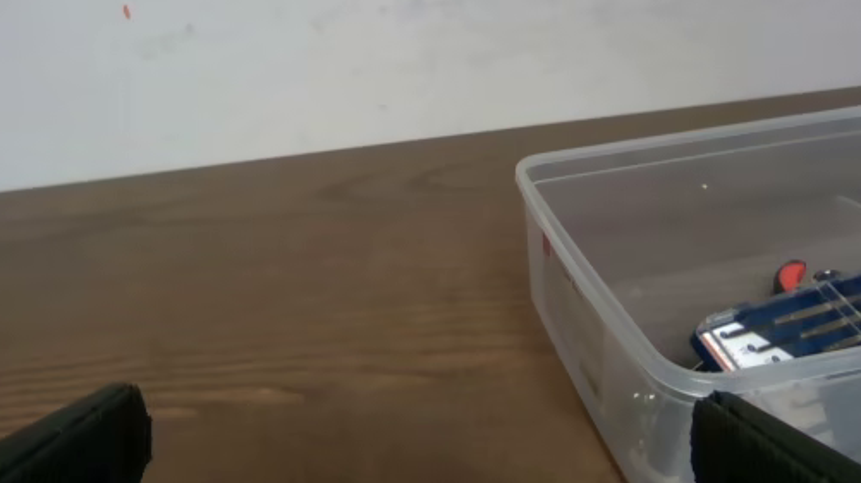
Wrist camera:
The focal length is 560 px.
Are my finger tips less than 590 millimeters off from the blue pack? yes
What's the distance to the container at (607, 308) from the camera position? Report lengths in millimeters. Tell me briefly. 217 millimeters, roughly.
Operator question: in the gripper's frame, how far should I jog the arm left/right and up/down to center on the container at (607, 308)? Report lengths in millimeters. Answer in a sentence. Move the gripper 73 millimeters right and 53 millimeters down.
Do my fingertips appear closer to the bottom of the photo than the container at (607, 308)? Yes.
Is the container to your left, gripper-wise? no
